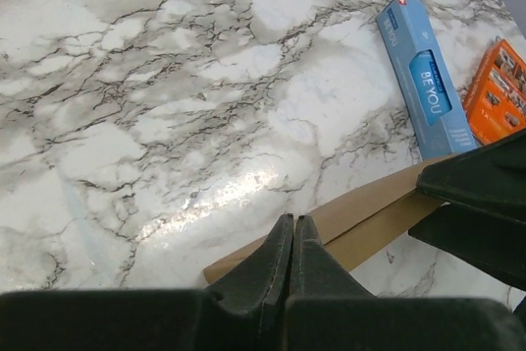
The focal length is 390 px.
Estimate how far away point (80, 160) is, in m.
0.213
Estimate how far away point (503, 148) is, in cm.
18.5
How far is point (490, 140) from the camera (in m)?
0.374
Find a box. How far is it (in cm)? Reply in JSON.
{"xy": [431, 96], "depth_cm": 35.3}
